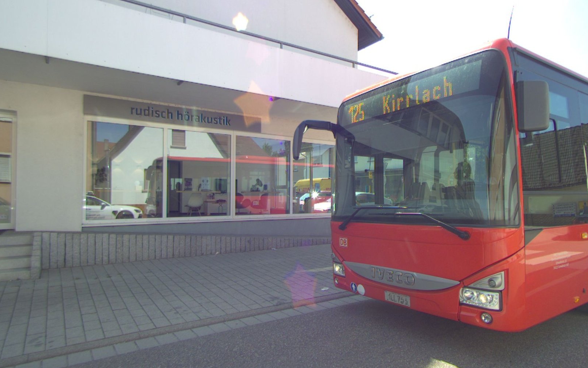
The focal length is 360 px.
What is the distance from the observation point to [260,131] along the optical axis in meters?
10.4

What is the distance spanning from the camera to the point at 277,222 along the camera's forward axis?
35.0 ft

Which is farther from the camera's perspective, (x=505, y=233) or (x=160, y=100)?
(x=160, y=100)

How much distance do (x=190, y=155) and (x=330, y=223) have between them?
1020cm

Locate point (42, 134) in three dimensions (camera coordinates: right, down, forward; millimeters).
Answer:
(-5265, -988, 7500)

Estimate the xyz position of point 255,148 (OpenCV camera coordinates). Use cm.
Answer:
(-165, -144, 1550)

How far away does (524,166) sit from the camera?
336 centimetres

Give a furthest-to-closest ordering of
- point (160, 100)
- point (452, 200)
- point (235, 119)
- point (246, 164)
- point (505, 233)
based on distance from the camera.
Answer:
point (246, 164), point (235, 119), point (160, 100), point (452, 200), point (505, 233)

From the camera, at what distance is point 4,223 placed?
7379mm

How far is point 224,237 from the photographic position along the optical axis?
8650mm

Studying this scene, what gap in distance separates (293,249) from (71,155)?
547 centimetres

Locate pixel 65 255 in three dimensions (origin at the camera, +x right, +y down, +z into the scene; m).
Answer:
(-4.36, 1.30, 6.84)

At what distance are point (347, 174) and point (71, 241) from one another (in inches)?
215

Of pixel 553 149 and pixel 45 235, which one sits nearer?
pixel 553 149

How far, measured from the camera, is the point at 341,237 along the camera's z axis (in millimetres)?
4811

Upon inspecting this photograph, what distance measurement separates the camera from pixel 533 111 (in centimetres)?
325

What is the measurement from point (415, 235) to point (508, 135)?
127 centimetres

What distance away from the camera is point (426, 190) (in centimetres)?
442

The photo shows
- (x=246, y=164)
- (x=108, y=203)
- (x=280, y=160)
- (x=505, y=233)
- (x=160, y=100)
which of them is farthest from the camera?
(x=280, y=160)

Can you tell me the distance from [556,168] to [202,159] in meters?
12.2

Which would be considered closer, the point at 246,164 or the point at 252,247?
the point at 252,247

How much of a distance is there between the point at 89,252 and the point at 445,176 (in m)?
6.66

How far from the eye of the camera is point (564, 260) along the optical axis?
150 inches
